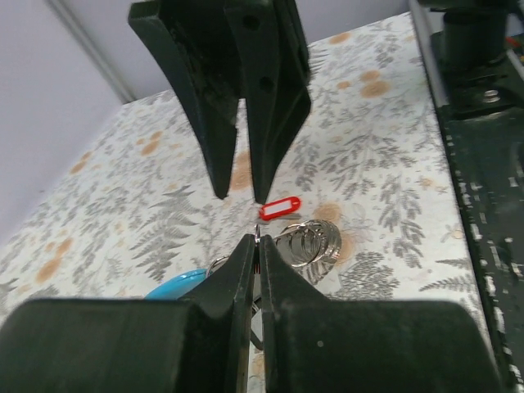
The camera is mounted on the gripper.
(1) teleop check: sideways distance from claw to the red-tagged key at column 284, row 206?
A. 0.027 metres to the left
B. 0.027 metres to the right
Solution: B. 0.027 metres to the right
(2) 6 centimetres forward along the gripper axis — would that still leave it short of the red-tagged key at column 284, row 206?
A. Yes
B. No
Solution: A. Yes
